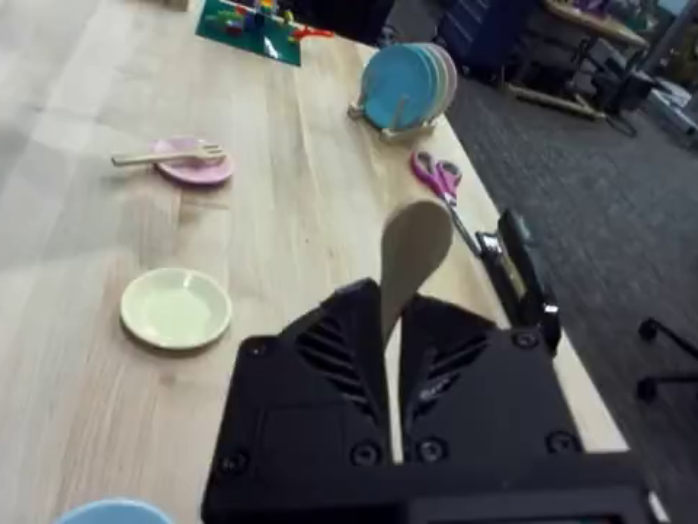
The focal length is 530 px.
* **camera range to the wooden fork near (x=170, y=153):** 53.7 centimetres.
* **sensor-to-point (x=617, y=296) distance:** 235.4 centimetres.
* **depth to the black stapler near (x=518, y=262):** 56.9 centimetres.
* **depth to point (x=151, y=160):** 52.6 centimetres.
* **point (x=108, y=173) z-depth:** 51.2 centimetres.
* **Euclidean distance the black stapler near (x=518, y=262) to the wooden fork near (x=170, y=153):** 37.7 centimetres.
